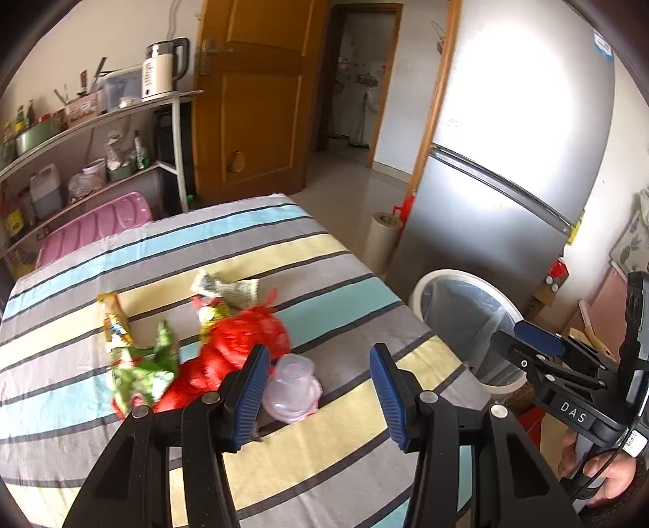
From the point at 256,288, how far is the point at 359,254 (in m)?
1.019

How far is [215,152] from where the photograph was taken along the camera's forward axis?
98.8 centimetres

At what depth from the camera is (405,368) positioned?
8.37 inches

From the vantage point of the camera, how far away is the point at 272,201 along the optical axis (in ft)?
1.355

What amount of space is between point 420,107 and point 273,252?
91.06 inches

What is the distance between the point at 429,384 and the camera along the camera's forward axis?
201 mm

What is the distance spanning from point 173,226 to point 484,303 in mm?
558

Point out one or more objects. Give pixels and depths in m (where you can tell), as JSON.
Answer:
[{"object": "clear plastic cup", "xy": [290, 386]}, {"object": "striped tablecloth", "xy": [308, 260], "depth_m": 0.308}, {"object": "yellow wrapper", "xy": [114, 321], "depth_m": 0.177}, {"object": "crumpled paper wrapper", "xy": [227, 288], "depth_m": 0.236}, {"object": "red plastic bag", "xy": [239, 345], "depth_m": 0.142}]

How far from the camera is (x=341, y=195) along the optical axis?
1718mm

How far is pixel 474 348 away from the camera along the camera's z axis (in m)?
0.425

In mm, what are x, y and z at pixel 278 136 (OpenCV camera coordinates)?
(-249, -838, 1224)

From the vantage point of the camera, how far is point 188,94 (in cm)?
60.9

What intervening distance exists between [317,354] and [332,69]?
3.081m

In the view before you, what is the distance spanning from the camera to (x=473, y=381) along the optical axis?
204mm

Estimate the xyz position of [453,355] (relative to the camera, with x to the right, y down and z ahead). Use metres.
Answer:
(0.138, 0.075, 0.227)

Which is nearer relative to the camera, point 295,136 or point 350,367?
point 350,367

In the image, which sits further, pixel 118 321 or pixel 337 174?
pixel 337 174

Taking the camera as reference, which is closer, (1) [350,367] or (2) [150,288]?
(1) [350,367]
